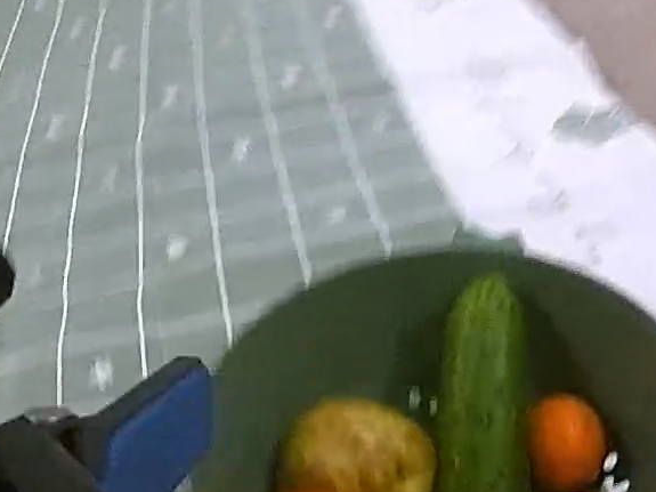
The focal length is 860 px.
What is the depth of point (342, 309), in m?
0.369
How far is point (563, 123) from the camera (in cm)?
59.8
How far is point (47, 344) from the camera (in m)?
0.439
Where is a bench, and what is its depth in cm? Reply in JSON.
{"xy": [577, 143], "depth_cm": 57.5}
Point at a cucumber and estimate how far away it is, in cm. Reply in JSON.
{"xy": [483, 428], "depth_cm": 32.3}
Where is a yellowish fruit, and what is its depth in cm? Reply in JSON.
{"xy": [361, 462], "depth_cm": 30.8}
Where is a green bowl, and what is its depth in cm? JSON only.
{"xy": [349, 325], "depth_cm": 37.3}
